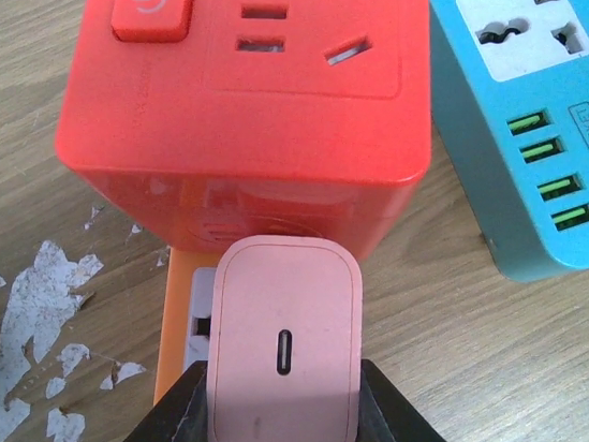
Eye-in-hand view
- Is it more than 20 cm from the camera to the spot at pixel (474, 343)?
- No
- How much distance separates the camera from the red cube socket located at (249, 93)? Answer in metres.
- Approximately 0.066 m
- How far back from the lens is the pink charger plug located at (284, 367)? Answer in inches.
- Approximately 2.9 in
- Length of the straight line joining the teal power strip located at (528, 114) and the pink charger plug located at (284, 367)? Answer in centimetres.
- Approximately 10.9 cm
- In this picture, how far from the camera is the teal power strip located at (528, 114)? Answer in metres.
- Approximately 0.131 m
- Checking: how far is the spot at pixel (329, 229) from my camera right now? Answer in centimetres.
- Approximately 8.4 cm
